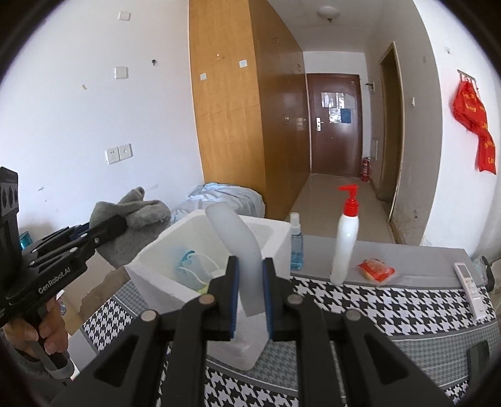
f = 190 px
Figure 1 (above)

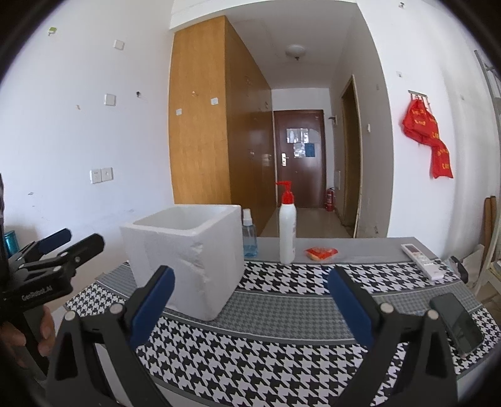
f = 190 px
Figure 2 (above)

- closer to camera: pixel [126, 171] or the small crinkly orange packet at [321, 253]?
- The small crinkly orange packet at [321, 253].
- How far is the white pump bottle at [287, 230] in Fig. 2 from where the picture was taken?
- About 43.3 cm.
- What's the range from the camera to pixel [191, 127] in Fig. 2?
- About 148.2 cm.
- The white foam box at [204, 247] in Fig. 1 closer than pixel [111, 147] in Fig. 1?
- Yes.
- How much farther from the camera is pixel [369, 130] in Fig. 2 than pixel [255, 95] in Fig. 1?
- 27.7 cm.
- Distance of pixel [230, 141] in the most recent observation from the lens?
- About 149.8 cm.
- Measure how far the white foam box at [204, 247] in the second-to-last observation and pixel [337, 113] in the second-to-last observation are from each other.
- About 366.4 cm.
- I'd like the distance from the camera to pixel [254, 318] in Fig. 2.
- About 28.8 cm.
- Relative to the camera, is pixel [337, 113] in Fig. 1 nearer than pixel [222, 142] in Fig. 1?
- No.
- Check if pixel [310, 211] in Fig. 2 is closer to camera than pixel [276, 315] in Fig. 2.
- No.
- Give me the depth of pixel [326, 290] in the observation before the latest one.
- About 33.5 cm.
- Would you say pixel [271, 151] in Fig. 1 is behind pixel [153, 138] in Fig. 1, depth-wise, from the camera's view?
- Yes.
